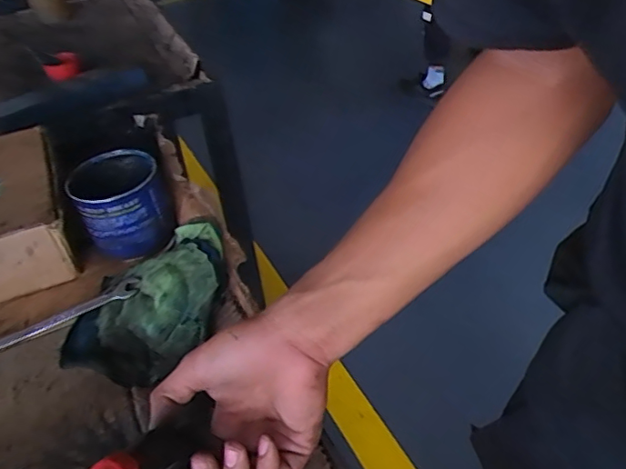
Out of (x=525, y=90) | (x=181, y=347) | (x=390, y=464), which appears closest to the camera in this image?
(x=525, y=90)

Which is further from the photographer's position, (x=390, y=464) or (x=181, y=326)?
(x=390, y=464)

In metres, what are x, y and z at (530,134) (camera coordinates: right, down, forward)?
(0.141, -0.065, 0.352)

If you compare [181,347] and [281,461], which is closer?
[281,461]

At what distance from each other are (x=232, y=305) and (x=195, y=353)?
0.147 metres

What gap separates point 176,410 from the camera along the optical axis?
1.304 feet

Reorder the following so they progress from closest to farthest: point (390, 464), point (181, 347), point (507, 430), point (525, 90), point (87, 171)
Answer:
point (525, 90) → point (507, 430) → point (181, 347) → point (87, 171) → point (390, 464)

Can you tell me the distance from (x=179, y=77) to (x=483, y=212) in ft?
2.585

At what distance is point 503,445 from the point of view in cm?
43.1

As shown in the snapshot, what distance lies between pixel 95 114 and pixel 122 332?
1.526ft

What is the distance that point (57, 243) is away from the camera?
1.998ft

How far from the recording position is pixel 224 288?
21.23 inches

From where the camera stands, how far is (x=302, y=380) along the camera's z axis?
36.1 cm

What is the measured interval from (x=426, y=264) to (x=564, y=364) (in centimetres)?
11.4

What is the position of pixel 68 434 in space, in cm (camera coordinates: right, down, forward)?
(-21.6, 17.7, 47.9)

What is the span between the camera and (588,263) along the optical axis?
35.0 cm

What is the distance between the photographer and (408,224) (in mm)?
362

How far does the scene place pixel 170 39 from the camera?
1.162 m

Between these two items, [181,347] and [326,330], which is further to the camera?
[181,347]

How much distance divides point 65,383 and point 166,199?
22.3 cm

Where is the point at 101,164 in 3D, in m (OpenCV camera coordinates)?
(-0.252, -0.083, 0.648)

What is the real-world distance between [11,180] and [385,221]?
1.631 ft

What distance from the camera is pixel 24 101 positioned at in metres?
0.890
